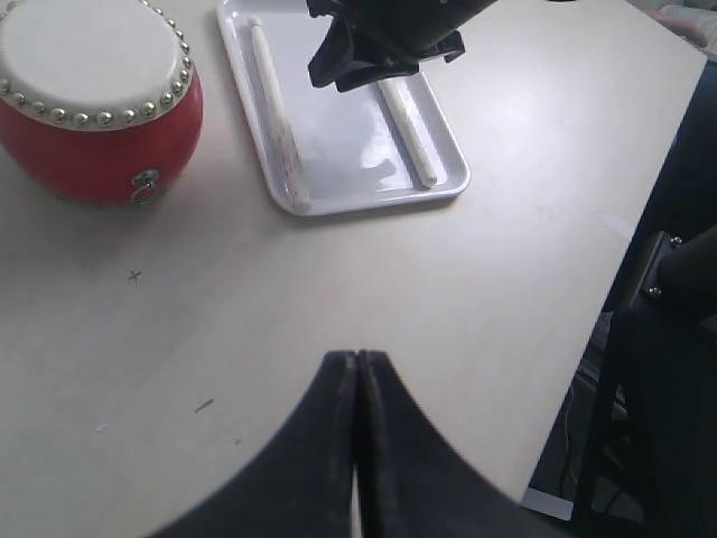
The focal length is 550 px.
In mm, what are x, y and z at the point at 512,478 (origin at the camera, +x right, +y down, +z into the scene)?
(112, 168, 400)

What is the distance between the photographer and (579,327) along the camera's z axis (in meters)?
0.48

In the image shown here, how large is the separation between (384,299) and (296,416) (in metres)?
0.36

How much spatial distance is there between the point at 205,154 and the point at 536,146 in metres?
0.34

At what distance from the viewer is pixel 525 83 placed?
62.5cm

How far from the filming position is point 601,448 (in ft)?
1.75

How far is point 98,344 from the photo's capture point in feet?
1.21

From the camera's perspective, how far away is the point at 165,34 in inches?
14.74

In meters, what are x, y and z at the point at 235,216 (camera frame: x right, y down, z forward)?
(-0.097, -0.022, 0.442)

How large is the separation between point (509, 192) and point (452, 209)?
0.228 feet

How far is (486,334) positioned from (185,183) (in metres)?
0.27

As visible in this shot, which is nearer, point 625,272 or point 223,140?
point 223,140

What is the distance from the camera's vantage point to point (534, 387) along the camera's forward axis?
440 mm

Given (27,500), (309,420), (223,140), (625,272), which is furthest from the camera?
(625,272)

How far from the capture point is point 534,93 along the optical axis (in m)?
0.62

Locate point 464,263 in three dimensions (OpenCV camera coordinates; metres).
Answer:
(0.094, 0.018, 0.480)

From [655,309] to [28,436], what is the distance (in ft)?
1.57

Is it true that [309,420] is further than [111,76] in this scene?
No

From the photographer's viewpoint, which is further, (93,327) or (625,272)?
(625,272)

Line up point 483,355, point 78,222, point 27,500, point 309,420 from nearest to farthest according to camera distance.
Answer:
point 309,420
point 27,500
point 78,222
point 483,355

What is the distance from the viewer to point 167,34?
37.6cm

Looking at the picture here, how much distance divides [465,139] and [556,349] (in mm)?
221

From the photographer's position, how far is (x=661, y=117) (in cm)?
66.1
